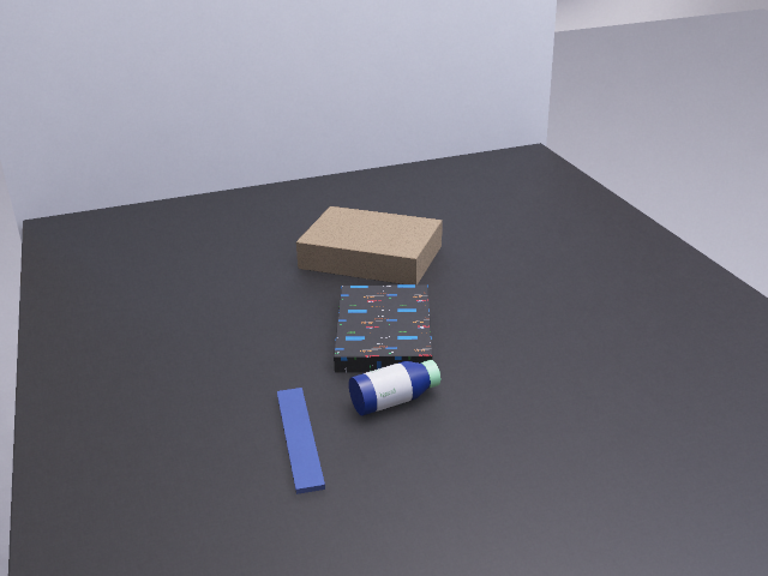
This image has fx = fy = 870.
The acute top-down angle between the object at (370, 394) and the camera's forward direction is 65°.
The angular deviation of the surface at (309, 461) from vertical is 90°.
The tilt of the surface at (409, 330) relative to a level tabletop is 0°.
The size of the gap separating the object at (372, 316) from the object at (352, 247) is 37 millimeters.
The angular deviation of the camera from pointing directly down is 60°.
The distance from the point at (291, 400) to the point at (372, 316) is 176 millimeters.
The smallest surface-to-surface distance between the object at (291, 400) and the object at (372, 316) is 51 millimeters.
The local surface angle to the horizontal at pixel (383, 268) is 90°.
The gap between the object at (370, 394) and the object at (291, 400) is 50 millimeters.
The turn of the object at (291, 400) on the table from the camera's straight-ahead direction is 12°.
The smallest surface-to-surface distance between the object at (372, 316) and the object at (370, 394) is 19 millimeters.
